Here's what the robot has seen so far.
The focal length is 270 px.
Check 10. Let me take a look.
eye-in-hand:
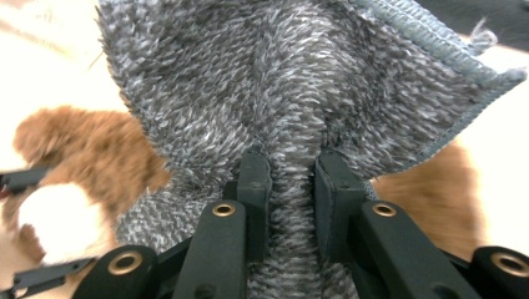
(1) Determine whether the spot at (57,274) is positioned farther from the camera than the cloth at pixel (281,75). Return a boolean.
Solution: true
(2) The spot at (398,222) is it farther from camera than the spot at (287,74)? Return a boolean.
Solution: false
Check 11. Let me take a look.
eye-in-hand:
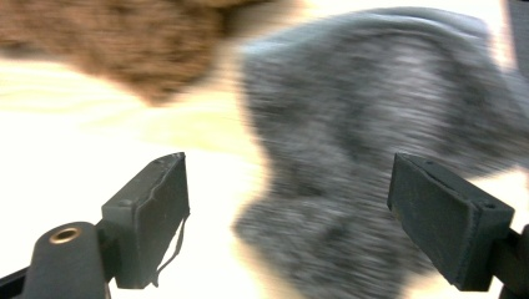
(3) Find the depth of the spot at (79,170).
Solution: 18.9 cm
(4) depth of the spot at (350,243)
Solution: 14.9 cm
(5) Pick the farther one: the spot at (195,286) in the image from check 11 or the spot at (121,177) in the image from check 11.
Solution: the spot at (121,177) in the image from check 11
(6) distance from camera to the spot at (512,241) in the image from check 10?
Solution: 22.6 cm
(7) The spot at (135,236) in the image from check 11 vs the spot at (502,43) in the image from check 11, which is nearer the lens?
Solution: the spot at (135,236) in the image from check 11
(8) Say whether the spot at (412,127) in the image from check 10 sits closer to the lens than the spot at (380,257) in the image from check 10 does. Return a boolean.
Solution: false
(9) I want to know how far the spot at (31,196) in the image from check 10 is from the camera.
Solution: 16.4 cm
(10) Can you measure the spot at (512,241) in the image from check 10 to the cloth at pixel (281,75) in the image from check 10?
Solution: 26.3 cm
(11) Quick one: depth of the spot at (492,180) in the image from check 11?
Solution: 15.8 cm
